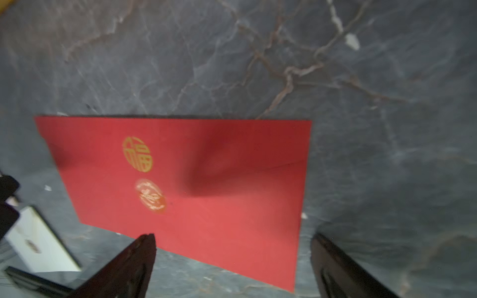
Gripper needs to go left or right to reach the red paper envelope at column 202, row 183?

left

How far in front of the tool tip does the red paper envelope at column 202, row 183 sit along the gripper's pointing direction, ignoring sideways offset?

25mm

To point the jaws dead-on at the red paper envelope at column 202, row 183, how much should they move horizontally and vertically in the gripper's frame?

left 21mm, up 20mm

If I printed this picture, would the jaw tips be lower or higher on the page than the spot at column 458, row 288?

higher

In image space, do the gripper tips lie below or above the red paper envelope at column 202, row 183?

below

